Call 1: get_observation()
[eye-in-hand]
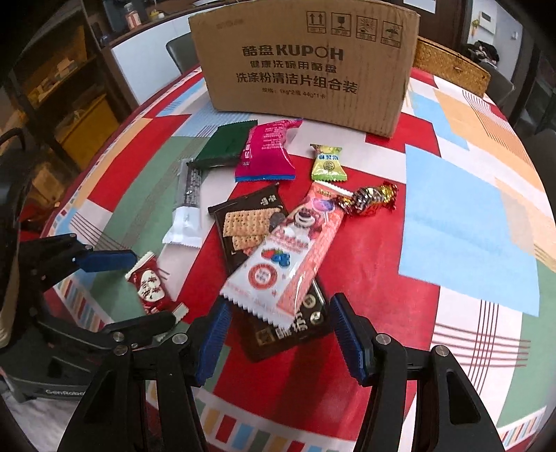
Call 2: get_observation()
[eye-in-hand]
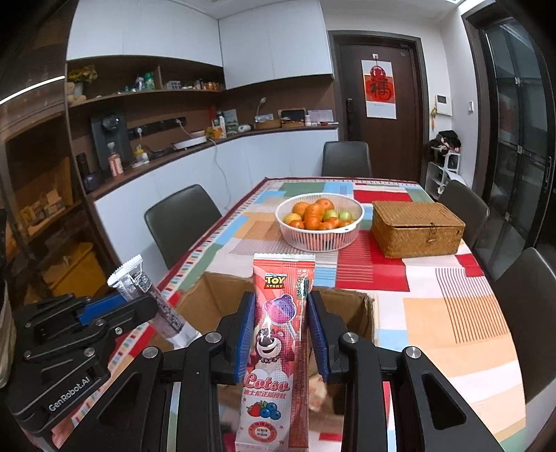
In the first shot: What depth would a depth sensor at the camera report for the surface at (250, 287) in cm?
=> 10.5 centimetres
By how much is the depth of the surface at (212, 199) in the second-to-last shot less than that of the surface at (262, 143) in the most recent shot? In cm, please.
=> 172.2 centimetres
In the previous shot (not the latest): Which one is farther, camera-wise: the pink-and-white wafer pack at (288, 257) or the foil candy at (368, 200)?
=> the foil candy
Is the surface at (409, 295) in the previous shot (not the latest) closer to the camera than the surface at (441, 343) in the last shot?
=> yes
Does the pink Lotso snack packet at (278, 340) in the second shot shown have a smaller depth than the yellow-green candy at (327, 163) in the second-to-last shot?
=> yes
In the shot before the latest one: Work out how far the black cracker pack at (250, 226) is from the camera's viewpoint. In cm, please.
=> 15.0 centimetres
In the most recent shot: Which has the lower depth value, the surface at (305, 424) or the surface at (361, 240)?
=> the surface at (305, 424)
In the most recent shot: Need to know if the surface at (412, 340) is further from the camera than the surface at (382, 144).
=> no
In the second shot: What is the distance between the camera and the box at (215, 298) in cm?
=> 32.2 centimetres
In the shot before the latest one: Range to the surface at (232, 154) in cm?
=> 17.9 centimetres
